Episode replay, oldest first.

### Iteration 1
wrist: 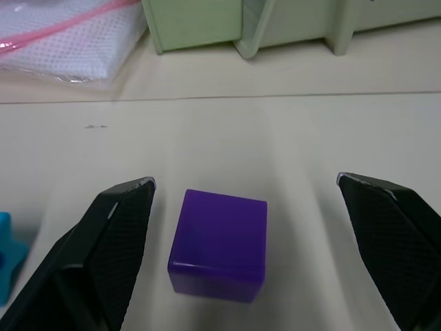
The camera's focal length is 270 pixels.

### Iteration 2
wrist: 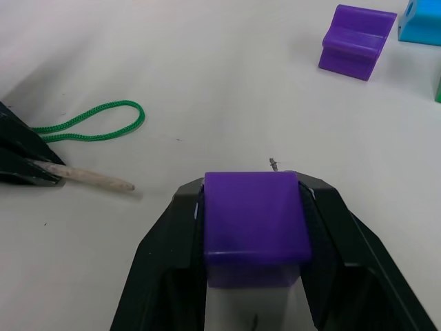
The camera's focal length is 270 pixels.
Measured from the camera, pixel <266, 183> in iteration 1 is fourteen centimetres away.

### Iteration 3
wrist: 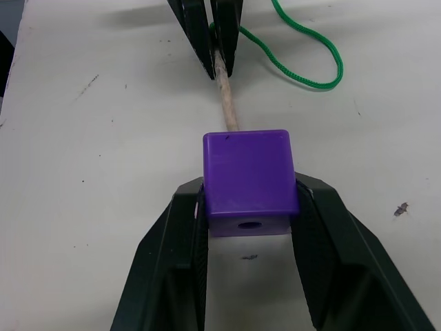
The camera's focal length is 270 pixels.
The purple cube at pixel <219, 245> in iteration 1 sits nine centimetres from the camera.

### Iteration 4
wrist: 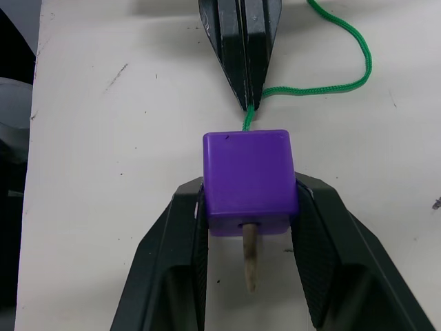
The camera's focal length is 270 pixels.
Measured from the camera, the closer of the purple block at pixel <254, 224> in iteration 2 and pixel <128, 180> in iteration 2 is the purple block at pixel <254, 224> in iteration 2.

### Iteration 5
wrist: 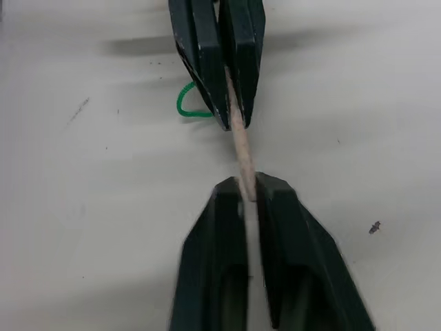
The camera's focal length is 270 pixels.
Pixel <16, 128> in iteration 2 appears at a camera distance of twelve centimetres.
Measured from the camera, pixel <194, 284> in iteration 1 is nine centimetres away.
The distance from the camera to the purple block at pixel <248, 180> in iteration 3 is eight centimetres.
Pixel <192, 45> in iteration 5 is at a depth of nine centimetres.
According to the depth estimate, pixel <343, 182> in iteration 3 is eleven centimetres from the camera.
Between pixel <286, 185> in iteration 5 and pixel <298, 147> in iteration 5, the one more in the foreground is pixel <286, 185> in iteration 5.
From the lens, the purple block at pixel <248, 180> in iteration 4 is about eight centimetres away.
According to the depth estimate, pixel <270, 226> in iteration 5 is seven centimetres from the camera.
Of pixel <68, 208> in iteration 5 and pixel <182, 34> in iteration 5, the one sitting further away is pixel <68, 208> in iteration 5.
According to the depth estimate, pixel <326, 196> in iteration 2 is seven centimetres from the camera.
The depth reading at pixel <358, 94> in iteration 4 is thirteen centimetres.
